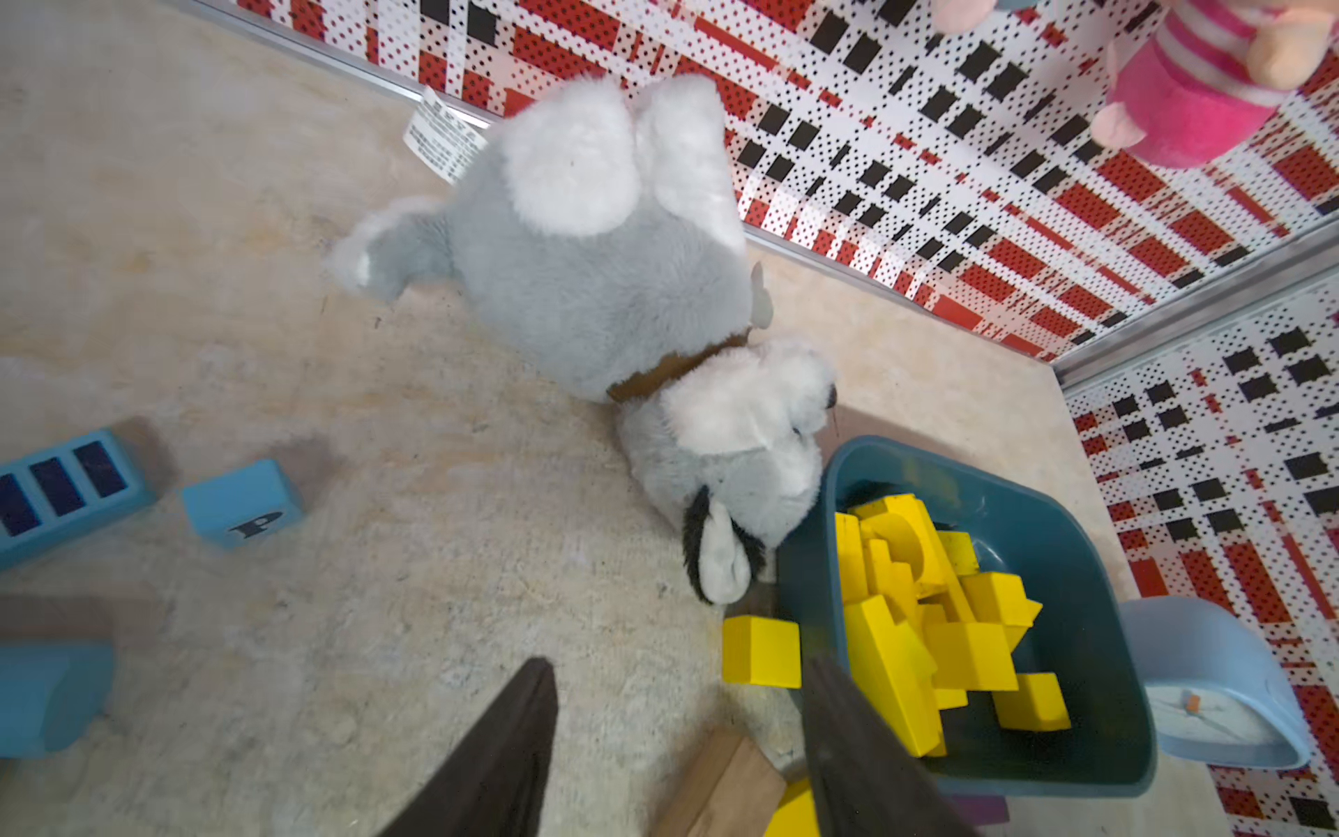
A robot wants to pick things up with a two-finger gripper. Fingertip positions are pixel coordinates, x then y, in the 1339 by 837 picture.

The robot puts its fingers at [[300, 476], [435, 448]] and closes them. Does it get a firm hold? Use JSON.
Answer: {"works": false, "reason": "finger_hits_object"}

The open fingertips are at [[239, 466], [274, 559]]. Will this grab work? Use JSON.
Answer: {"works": true}

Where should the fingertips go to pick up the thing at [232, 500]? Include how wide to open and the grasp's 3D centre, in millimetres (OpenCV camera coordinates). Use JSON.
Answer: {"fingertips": [[165, 537], [335, 492]], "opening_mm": 54, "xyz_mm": [-173, 38, 193]}

